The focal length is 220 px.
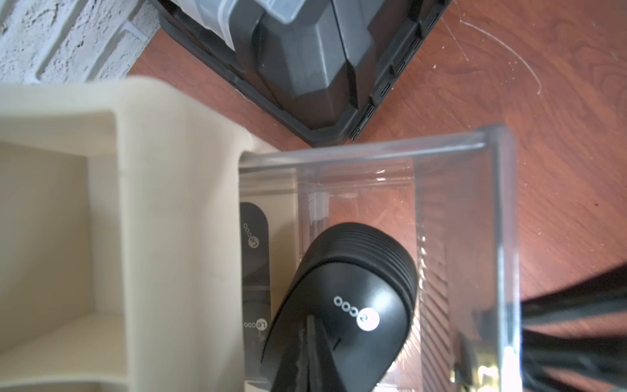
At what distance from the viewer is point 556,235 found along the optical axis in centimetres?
24.4

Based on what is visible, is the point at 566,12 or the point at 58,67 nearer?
the point at 566,12

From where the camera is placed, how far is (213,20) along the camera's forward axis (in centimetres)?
12.5

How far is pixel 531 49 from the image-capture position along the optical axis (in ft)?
0.798

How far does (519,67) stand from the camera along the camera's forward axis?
0.246 m

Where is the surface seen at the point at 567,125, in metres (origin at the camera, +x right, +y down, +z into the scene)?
(0.282, -0.078, 0.239)

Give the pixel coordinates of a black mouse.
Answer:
(349, 271)

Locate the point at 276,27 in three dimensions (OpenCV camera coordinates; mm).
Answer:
(-17, -85, 114)

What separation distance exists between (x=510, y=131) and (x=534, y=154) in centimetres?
3.5

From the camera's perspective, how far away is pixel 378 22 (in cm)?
12.8

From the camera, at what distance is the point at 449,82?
0.852ft

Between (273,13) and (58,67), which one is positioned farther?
(58,67)

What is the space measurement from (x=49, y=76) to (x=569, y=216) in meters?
0.671

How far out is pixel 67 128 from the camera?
6.4 centimetres

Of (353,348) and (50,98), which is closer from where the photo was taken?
(50,98)

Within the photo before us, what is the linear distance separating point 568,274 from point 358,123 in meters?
0.288

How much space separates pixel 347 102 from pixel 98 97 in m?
0.146

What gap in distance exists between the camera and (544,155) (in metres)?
0.244
